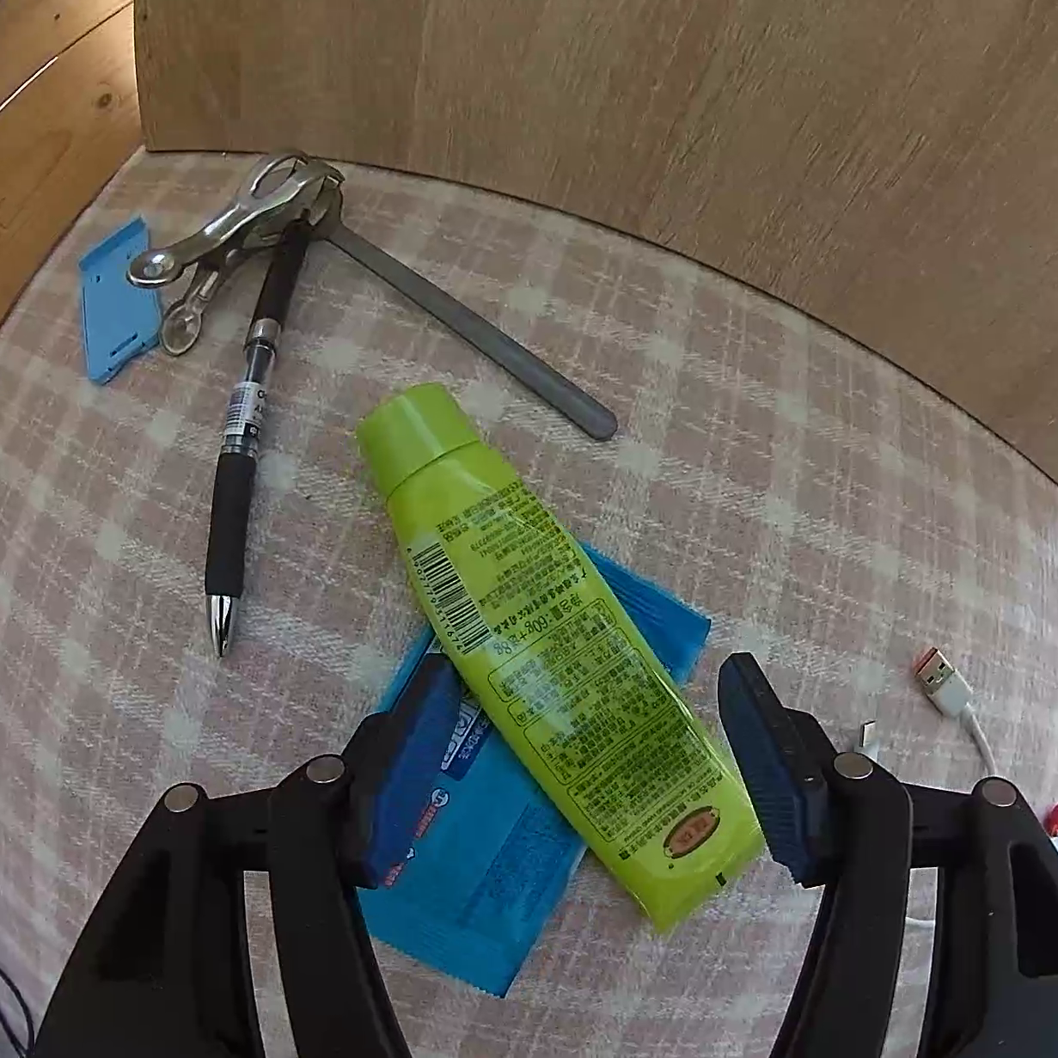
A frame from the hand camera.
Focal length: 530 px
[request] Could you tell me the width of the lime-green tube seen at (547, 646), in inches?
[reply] 1.4 inches or so.
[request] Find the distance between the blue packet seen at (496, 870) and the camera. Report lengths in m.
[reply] It's about 0.100 meters away.
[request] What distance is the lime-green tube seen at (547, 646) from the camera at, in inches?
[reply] 4.2 inches or so.
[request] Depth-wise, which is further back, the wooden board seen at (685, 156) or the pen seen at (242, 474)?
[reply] the wooden board
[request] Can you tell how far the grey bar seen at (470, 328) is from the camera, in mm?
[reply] Roughly 138 millimeters from the viewpoint.
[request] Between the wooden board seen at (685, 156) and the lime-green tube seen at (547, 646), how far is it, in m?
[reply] Best guess: 0.153 meters.
